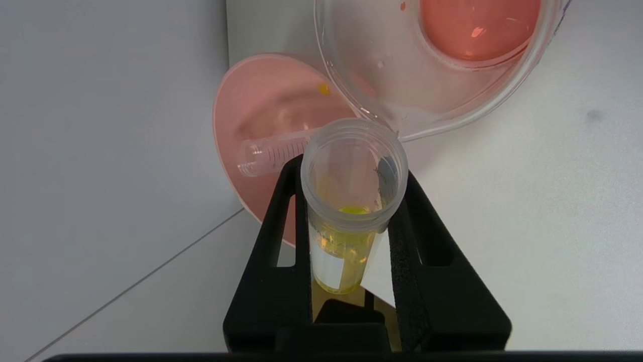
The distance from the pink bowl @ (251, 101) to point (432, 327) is 22.8 cm.
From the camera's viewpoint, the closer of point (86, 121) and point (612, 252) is point (612, 252).
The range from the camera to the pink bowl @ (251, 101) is 25.9 cm.
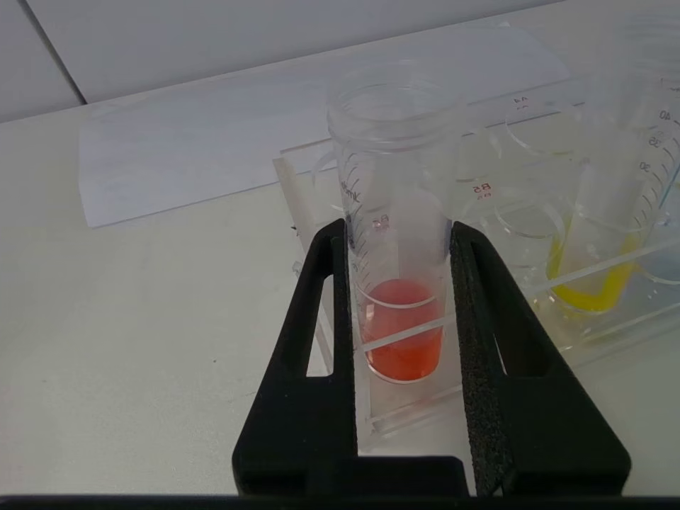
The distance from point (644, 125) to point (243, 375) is 16.4 cm.
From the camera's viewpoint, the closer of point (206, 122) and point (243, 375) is point (243, 375).
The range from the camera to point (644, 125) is 11.2 cm.
